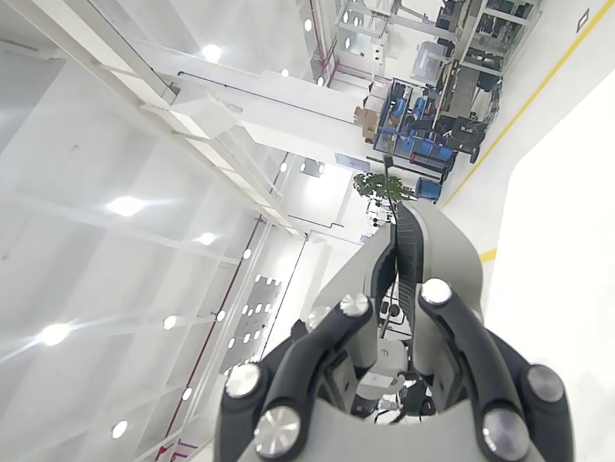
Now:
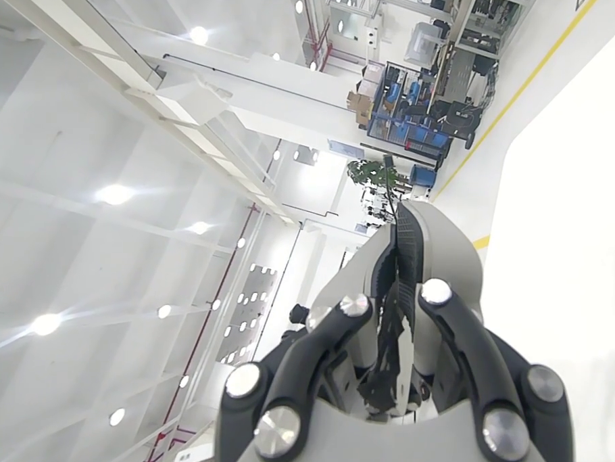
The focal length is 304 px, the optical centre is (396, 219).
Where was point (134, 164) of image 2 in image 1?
[146, 177]
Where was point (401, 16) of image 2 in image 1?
[406, 34]
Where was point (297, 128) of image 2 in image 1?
[304, 141]
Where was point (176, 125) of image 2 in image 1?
[188, 139]
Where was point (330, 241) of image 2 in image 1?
[334, 252]
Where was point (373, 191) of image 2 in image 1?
[378, 203]
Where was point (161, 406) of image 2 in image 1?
[163, 419]
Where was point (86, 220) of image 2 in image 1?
[97, 231]
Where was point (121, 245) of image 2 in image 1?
[131, 255]
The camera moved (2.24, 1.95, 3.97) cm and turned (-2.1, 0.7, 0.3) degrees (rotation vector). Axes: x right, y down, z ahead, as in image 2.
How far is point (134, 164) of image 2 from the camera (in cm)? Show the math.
In image 1: (146, 177)
Lens distortion: small
With the camera's turn undone = (146, 177) rotated by (2.1, -0.7, -0.3) degrees = (138, 166)
Parallax in x = 138 - 134 = 4 px, too small to triangulate
Estimated depth ~ 482.4 cm
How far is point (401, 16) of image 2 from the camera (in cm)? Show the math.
In image 1: (406, 34)
Lens distortion: small
With the camera's turn undone = (406, 34) rotated by (2.1, -0.7, -0.3) degrees = (401, 18)
Parallax in y = 18 - 16 = 2 px, too small to triangulate
Estimated depth ~ 521.1 cm
